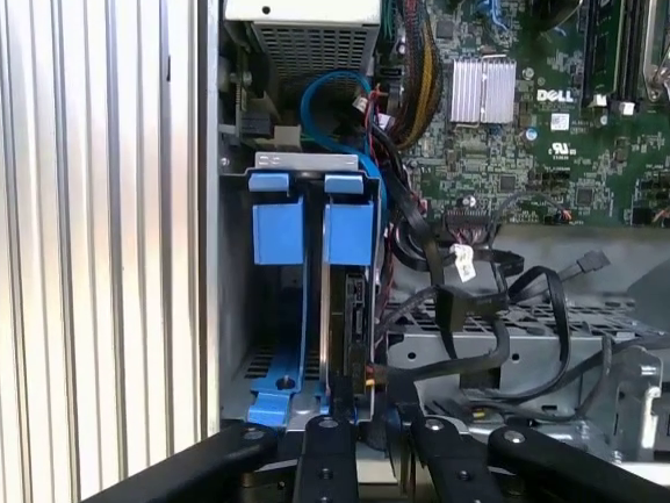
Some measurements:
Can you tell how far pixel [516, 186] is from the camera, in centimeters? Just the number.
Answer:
33.4
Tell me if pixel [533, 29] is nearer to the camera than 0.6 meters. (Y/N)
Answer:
Y.
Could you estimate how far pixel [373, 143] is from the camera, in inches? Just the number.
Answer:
10.1
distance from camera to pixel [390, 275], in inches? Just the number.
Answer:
10.9
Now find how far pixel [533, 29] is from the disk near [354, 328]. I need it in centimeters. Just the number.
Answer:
25.6
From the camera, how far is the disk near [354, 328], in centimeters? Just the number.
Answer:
21.1
